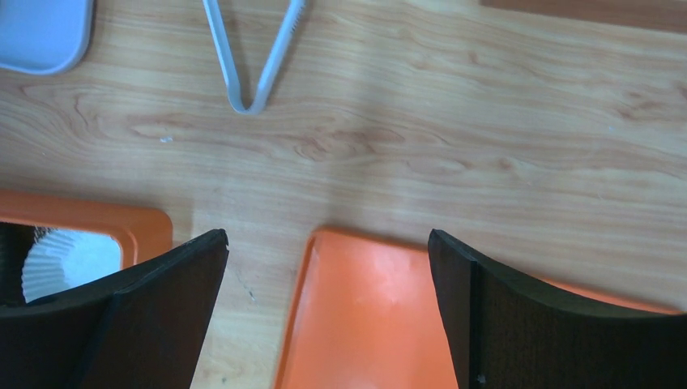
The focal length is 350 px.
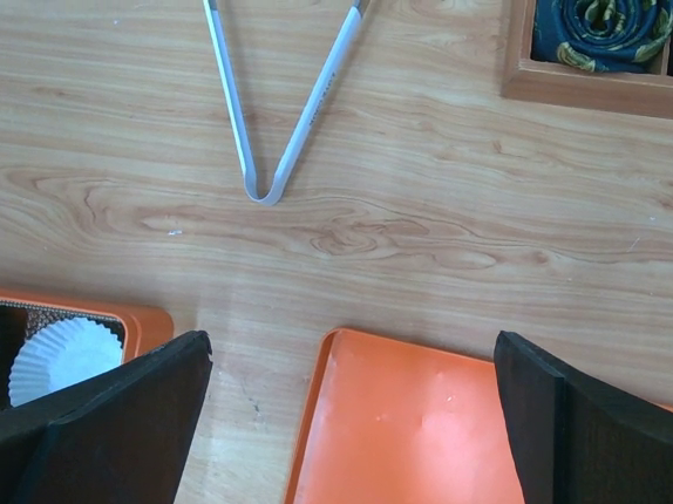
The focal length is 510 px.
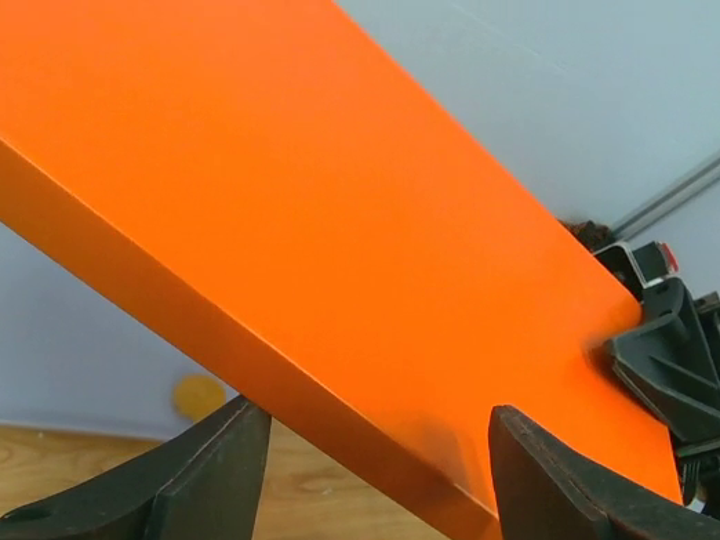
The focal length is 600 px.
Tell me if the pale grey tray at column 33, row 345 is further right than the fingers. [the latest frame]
no
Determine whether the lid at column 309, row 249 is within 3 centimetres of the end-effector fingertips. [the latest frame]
no
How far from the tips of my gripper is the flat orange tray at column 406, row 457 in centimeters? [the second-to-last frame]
22.8 centimetres
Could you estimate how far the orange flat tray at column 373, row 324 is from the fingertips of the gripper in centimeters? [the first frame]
16.7 centimetres
